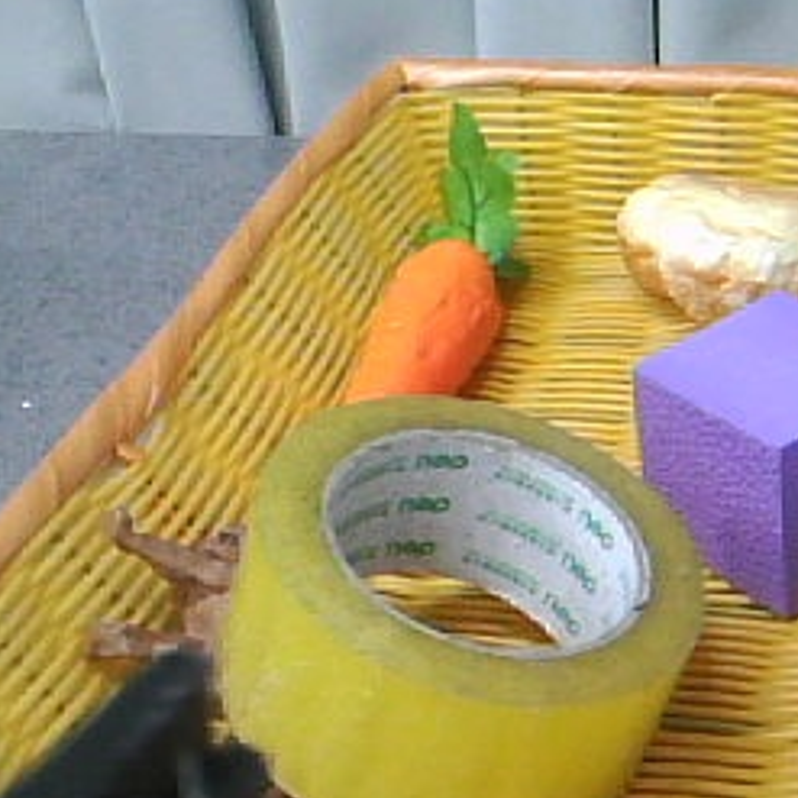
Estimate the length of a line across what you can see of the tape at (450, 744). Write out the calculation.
True size ≈ 9.8 cm
Opposite edges: (247, 561), (664, 700)
Apparent size = √((664 - 247)² + (700 - 561)²) = 440 px
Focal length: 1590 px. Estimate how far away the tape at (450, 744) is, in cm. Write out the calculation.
Distance = focal length · true size / apparent size = 1590 · 9.8 / 440 = 35.4 cm
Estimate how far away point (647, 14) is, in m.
0.747
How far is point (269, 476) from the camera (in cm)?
37.4
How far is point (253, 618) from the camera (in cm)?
35.6
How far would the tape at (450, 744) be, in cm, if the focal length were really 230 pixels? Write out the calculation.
Distance = focal length · true size / apparent size = 230 · 9.8 / 440 = 5.1 cm
